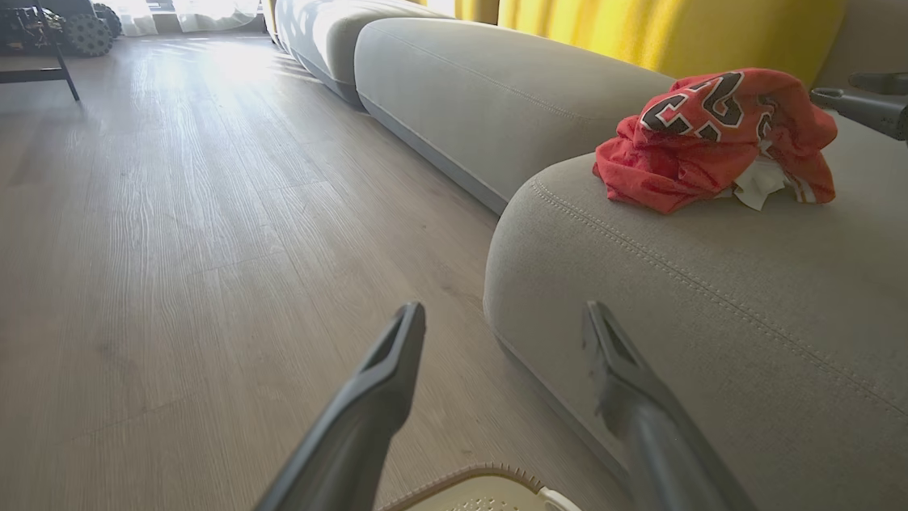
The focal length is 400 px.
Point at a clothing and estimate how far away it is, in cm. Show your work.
Position in the image: (737, 116)
Opposite edges: (709, 74), (717, 196)
Apparent size = sqrt((717 - 709)^2 + (196 - 74)^2) = 122 px
Real size ≈ 11.3 cm
Depth = focal length * real size / apparent size = 400 * 11.3 / 122 = 37.0 cm
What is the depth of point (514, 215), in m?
0.491
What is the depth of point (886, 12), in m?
0.942
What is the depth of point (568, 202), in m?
0.440
